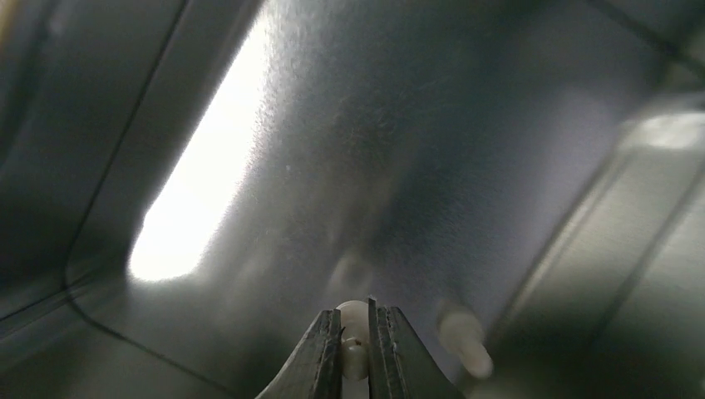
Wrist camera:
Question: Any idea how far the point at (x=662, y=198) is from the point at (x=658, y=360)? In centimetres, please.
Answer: 6.2 cm.

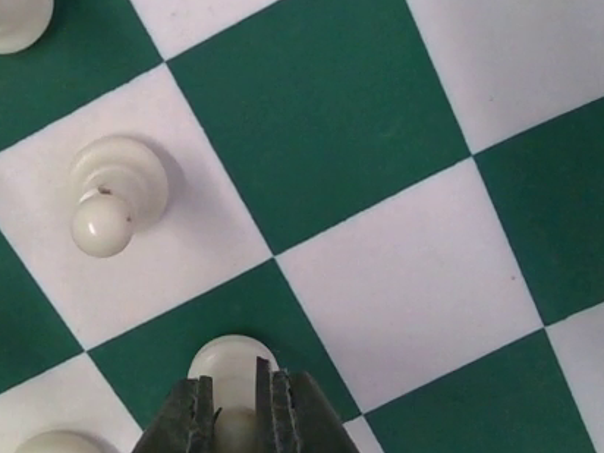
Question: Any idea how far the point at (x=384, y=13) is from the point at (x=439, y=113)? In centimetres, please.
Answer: 1.8 cm.

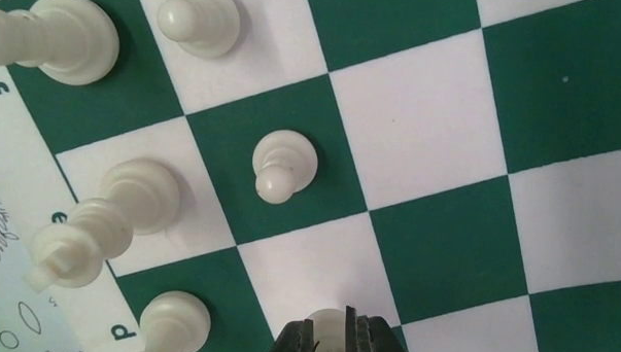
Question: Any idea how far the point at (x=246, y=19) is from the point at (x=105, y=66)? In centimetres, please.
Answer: 3.4 cm.

